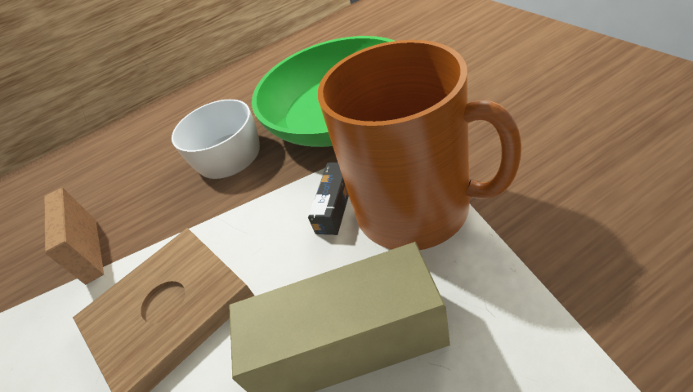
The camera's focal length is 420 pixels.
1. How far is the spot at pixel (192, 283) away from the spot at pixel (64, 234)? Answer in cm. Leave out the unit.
10.0
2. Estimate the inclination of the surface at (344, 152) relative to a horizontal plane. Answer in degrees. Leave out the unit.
90
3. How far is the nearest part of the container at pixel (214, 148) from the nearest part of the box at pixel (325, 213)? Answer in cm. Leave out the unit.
8.0
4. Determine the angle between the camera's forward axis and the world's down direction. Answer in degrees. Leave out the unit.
45
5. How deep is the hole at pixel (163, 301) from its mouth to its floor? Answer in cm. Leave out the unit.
0.4
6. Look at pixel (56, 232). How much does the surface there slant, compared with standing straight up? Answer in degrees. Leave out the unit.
90
